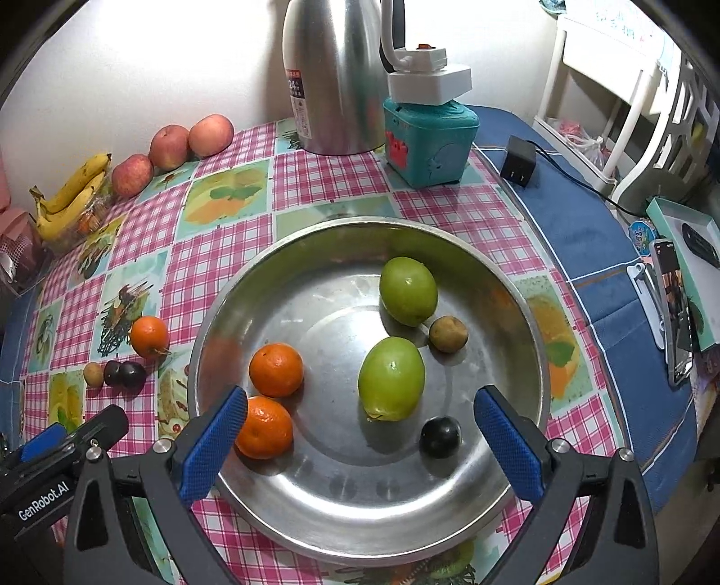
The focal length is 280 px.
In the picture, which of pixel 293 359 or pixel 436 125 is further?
pixel 436 125

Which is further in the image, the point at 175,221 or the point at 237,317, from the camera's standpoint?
the point at 175,221

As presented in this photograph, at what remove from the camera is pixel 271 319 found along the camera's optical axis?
0.670 ft

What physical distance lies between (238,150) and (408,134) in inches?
10.70

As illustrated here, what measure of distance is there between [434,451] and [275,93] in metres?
0.51

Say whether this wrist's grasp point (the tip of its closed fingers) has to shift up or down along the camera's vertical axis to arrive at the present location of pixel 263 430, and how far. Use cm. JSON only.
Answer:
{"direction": "down", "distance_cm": 3.3}

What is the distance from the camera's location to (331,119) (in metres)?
0.27

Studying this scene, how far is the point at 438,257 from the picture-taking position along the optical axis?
20.2 cm

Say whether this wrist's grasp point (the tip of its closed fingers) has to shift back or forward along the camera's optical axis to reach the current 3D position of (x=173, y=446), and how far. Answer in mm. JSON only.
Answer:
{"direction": "back", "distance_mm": 67}

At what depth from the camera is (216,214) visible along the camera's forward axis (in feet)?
0.88

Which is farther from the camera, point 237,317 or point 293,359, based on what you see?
point 237,317

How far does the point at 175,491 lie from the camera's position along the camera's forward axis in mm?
46

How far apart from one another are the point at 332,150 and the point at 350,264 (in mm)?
183

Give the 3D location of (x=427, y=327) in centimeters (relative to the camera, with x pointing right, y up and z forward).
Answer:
(5.1, -1.3, 19.9)

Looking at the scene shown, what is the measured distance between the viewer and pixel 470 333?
0.631 feet

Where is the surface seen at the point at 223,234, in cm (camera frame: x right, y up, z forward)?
(-13.9, 7.7, 25.3)

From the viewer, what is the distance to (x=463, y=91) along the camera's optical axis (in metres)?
0.20

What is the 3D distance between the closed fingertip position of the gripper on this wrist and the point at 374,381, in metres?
0.02

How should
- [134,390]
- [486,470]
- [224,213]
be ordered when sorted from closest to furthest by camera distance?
[486,470]
[134,390]
[224,213]

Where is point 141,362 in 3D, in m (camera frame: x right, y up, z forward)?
(-0.203, -0.049, 0.194)

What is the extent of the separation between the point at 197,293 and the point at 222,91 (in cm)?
35.3

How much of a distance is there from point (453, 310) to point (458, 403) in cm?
7.0

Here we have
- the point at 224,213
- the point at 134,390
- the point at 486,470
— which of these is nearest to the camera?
the point at 486,470

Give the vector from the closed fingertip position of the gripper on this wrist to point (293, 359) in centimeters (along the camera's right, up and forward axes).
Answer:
(-4.2, 0.6, 3.7)

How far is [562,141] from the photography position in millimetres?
351

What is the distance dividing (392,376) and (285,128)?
0.41 meters

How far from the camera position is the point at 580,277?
214 millimetres
